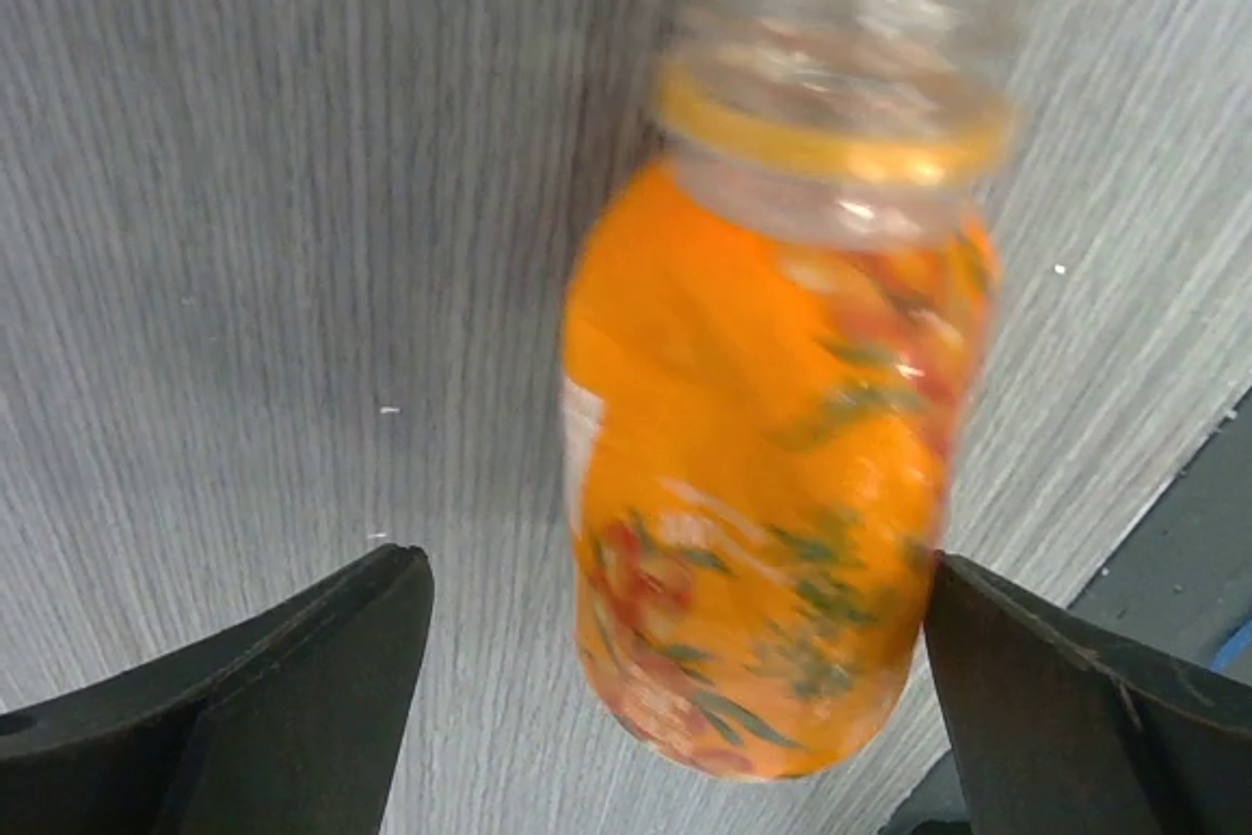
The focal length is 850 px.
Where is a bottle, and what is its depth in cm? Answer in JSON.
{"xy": [781, 297], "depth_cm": 10.0}
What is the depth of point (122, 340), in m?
0.139
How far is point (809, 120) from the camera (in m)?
0.099
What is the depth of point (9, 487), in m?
0.156
